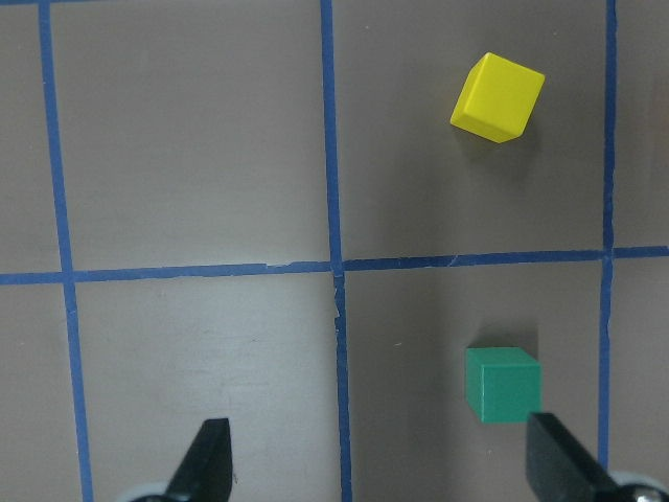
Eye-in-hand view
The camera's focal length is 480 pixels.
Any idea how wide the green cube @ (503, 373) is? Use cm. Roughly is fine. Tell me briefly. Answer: Side to side, the width of the green cube @ (503, 373) is about 6 cm.
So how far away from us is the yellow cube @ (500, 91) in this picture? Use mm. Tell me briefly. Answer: The camera is separated from the yellow cube @ (500, 91) by 368 mm.
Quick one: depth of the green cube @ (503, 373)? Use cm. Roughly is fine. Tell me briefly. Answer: The z-distance from the camera to the green cube @ (503, 373) is 39 cm.
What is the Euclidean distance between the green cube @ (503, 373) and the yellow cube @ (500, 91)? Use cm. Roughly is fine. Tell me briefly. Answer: distance from the green cube @ (503, 373) to the yellow cube @ (500, 91) is roughly 22 cm
